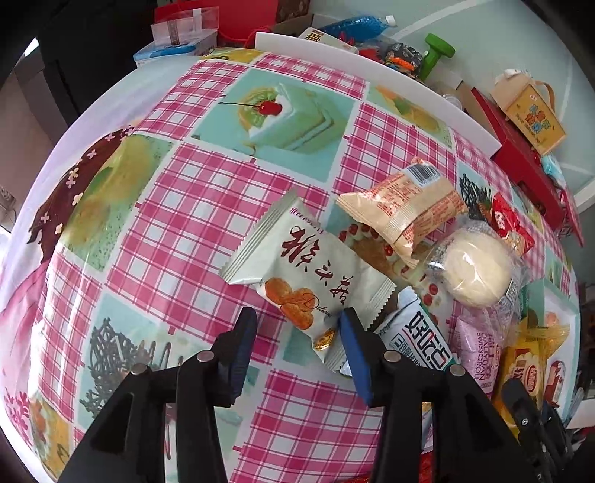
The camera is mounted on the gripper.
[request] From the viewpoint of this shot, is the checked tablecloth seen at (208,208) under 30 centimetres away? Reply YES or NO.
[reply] YES
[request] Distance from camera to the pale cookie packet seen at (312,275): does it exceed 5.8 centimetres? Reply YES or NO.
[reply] YES
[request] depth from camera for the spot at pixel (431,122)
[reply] Roughly 20.7 centimetres.
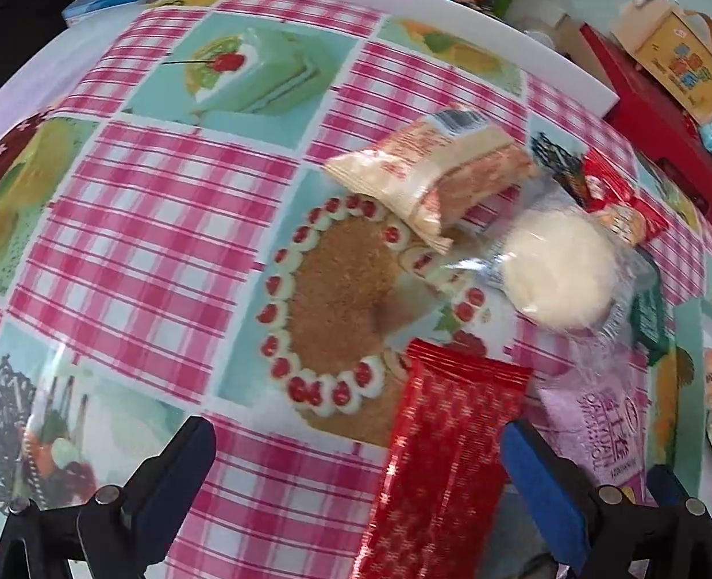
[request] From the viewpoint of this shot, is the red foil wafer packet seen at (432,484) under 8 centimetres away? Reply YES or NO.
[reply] NO
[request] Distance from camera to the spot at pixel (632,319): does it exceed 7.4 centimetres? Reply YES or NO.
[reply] YES
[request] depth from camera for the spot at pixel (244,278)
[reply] Roughly 14.3 centimetres.
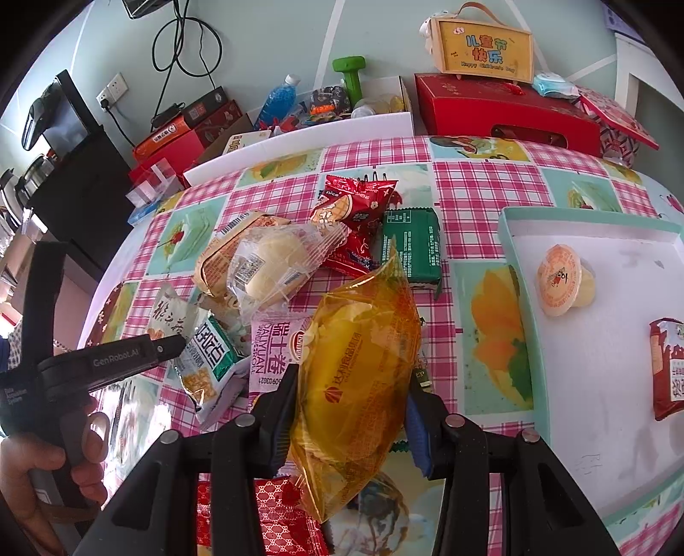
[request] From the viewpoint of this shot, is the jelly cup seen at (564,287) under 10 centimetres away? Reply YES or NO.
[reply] NO
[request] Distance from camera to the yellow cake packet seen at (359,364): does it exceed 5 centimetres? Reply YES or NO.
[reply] YES
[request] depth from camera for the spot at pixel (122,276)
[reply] Roughly 32.2 centimetres.
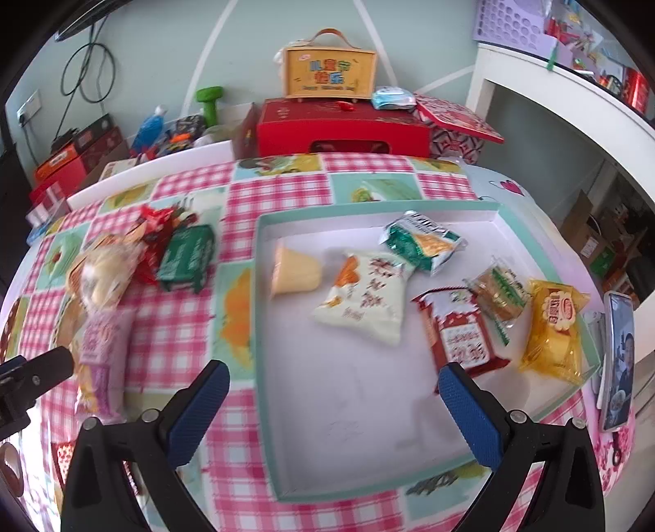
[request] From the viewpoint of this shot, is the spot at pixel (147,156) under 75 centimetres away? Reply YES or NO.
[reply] YES
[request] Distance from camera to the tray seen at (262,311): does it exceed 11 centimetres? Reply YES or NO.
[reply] YES
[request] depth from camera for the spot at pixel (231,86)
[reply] Roughly 45.4 centimetres.
